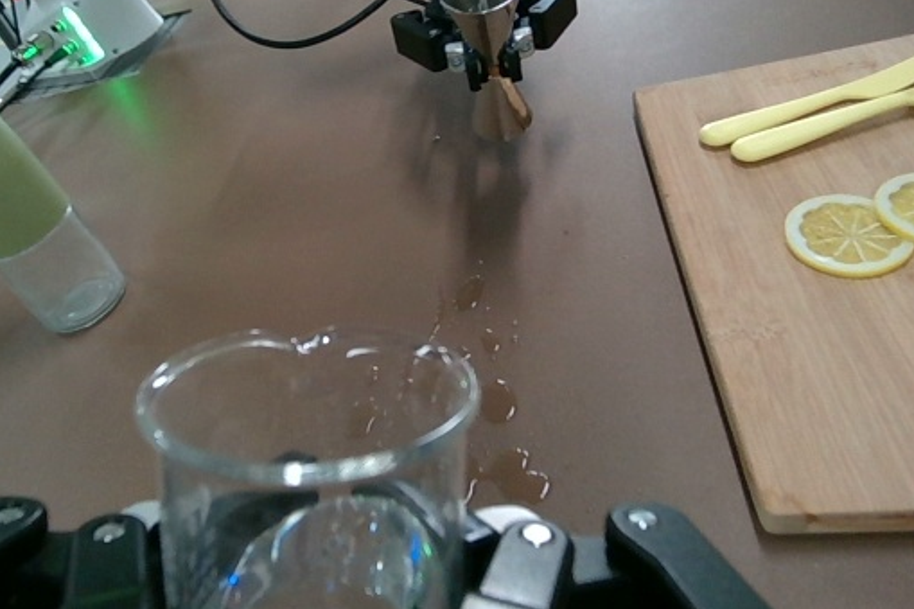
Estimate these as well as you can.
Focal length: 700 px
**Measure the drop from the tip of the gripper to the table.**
175 millimetres

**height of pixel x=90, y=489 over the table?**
0 millimetres

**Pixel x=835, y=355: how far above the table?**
19 millimetres

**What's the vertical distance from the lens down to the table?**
315 millimetres

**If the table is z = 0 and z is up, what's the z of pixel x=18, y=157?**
135 millimetres

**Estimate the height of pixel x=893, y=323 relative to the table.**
18 millimetres

